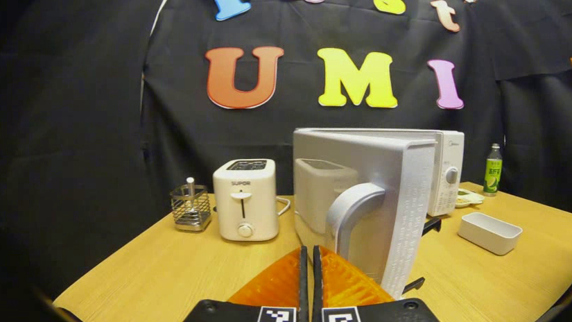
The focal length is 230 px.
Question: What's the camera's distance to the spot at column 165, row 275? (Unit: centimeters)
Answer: 27 cm

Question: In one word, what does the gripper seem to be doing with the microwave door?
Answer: Opening

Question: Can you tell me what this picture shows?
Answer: A gripper with orange fingers is in front of an open white microwave on a wooden table, with a toaster, a wire basket and a few other items around it and colourful letters on a black curtain behind.

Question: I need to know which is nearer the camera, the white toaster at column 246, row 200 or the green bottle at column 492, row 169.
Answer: the white toaster

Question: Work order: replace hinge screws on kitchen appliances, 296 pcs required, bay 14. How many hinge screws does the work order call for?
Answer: The work order calls for 296 pcs.

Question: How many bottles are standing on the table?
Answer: There is one bottle on the table.

